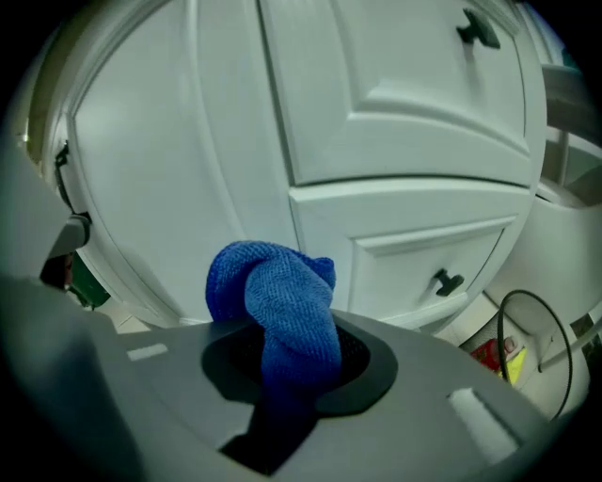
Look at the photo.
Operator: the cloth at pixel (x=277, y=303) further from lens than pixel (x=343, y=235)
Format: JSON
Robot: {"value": false}
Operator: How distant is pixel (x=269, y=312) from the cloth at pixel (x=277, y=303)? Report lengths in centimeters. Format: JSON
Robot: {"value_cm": 0.6}
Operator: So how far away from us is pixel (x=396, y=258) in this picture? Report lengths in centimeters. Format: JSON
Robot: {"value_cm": 10.1}
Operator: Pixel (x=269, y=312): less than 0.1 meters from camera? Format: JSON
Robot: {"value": true}
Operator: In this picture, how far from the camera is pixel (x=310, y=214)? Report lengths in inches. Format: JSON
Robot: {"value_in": 3.2}
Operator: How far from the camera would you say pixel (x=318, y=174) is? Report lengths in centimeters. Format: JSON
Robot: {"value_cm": 7.0}
